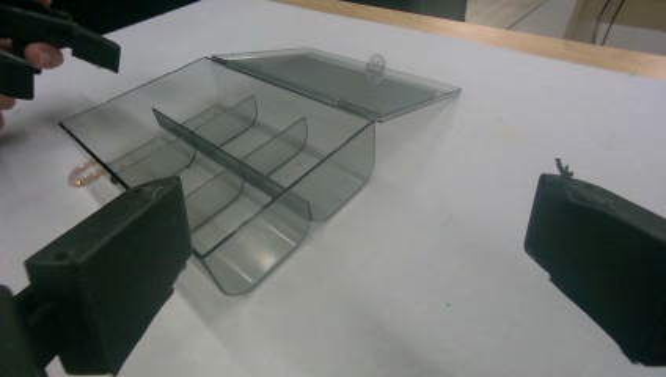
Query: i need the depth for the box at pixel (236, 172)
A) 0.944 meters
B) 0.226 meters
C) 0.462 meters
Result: B)
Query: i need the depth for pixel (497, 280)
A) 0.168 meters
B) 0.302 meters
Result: A)
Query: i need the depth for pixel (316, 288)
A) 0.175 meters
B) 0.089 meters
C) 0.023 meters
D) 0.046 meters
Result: A)
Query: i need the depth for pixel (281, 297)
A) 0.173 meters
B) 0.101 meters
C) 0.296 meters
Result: A)
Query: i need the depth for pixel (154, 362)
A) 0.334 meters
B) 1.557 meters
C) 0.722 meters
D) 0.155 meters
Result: D)
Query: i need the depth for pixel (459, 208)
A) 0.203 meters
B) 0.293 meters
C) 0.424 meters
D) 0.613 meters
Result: A)
